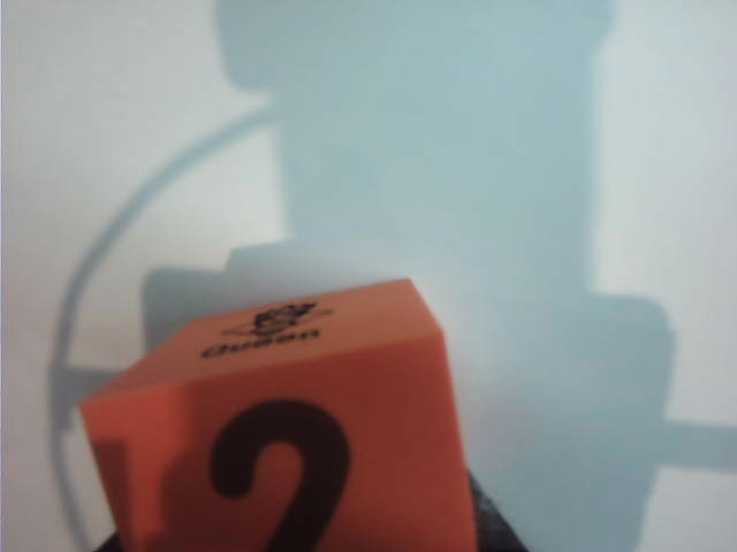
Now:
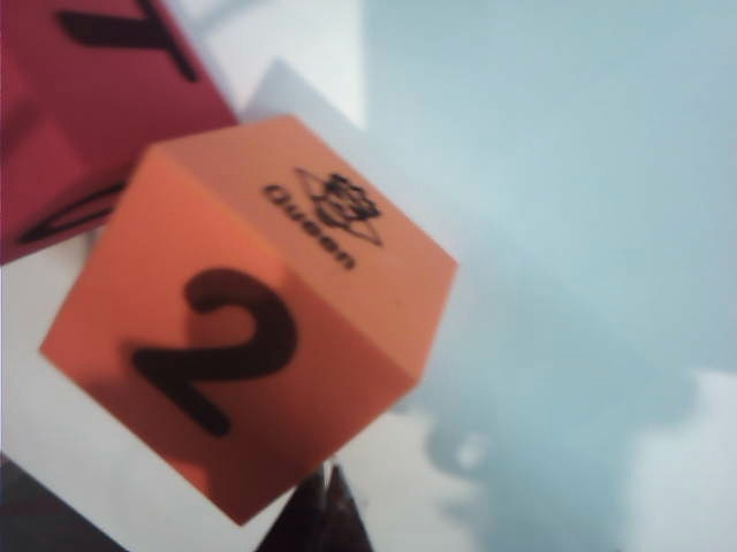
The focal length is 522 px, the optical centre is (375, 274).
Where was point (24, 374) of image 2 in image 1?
out of view
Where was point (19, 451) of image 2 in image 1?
out of view
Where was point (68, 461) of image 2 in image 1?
out of view
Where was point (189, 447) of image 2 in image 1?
out of view
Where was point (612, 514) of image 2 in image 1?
out of view
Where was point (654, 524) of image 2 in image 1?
out of view
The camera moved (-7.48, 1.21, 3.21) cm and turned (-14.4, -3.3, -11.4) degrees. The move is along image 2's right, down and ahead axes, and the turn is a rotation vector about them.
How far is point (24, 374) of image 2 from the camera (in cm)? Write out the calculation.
Same point in image 1: out of view, so can't triangulate
Depth ≈ 17.4 cm
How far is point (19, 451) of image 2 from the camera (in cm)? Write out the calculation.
Same point in image 1: out of view, so can't triangulate
Depth ≈ 19.1 cm
